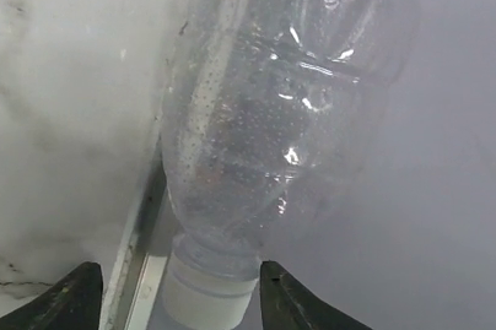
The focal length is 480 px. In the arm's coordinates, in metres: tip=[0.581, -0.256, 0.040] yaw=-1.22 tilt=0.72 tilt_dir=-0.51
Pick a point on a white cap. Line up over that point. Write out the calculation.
White cap: at (204, 302)
Where the gripper would land: (178, 271)
Offset right in the image ≈ 0.004 m
Offset up in the image ≈ -0.009 m
Image right, in the arm's axes = (cos(yaw), sin(yaw)) = (cos(-1.22), sin(-1.22)) = (0.344, -0.939)
Image up, in the arm's axes = (-sin(yaw), cos(yaw)) = (0.939, 0.344)
Move = offset right × image right + offset up × image up = 0.004 × (0.344, -0.939) + (-0.009) × (0.939, 0.344) = (-0.007, -0.007) m
Target = tip + move = (0.581, -0.256) + (-0.007, -0.007) = (0.574, -0.263) m
Length of the move = √((-0.007)² + (-0.007)²) = 0.010 m
Lined up before the move (within 0.02 m)? 0.010 < 0.02, so yes
